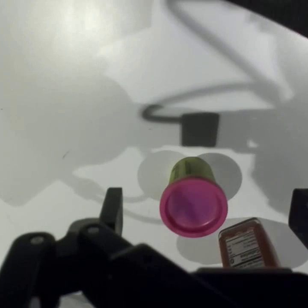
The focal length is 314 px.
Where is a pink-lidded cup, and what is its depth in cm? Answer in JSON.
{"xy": [194, 207], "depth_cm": 23.9}
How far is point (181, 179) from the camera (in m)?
0.231
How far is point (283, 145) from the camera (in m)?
0.263
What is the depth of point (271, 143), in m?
0.263
